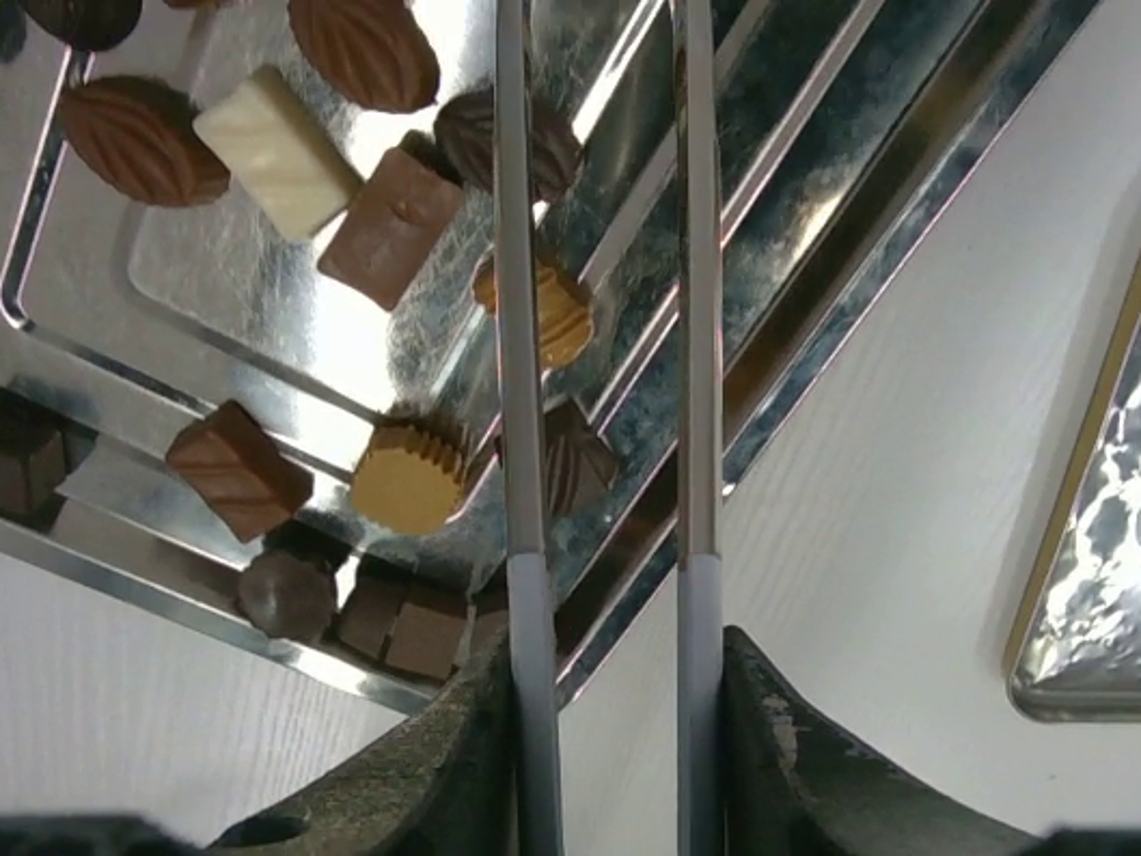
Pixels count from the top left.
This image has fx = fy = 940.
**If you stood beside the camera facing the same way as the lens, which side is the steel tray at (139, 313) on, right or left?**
left

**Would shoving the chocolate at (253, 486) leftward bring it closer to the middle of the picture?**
no

